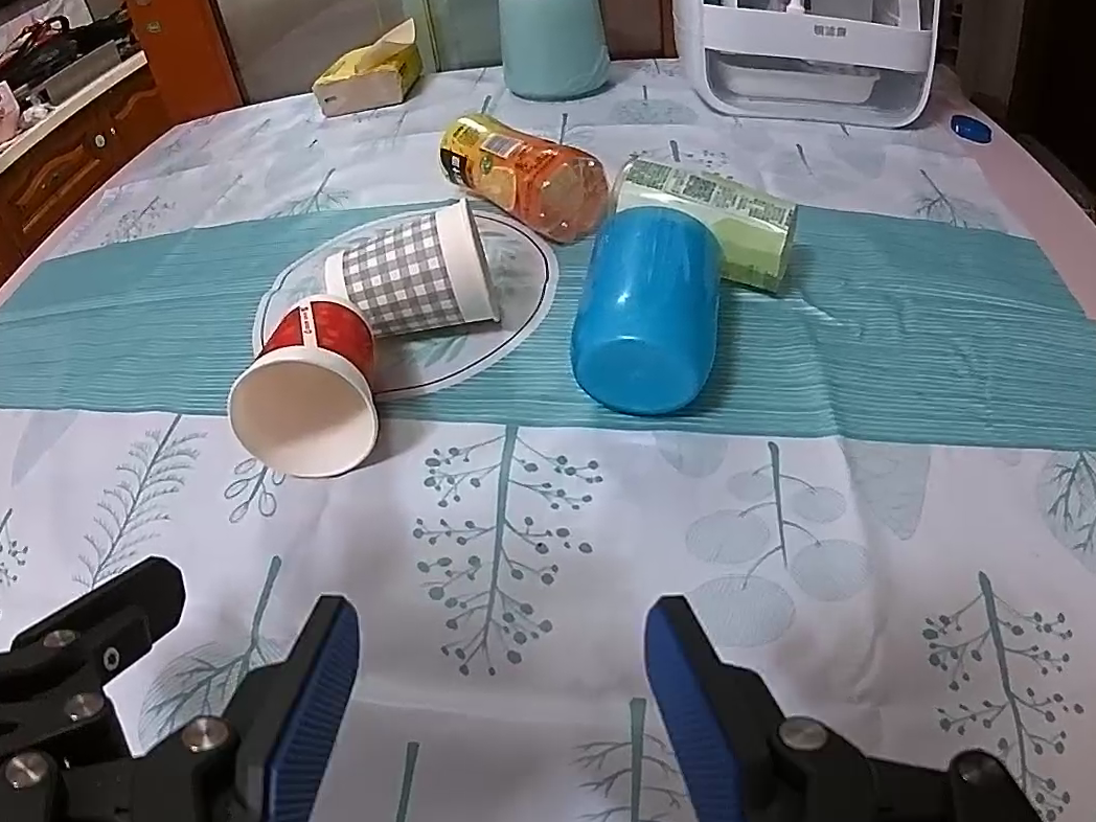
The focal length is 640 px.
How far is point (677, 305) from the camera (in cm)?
28.2
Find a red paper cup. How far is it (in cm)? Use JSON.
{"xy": [303, 408], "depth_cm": 29.3}
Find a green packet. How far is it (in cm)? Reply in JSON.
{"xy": [751, 224], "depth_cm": 32.2}
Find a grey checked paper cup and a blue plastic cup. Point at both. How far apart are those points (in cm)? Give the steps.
Grey checked paper cup: at (414, 276), depth ~ 32.8 cm
Blue plastic cup: at (646, 323), depth ~ 27.6 cm
Difference in the image plane ~ 11.6 cm
Depth difference = 32.8 - 27.6 = 5.2 cm
Straight-line distance = sqrt(difference in the image plane**2 + depth difference**2) = sqrt(11.6**2 + 5.2**2) = 12.7 cm
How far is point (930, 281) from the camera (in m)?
0.350
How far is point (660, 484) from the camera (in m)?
0.285
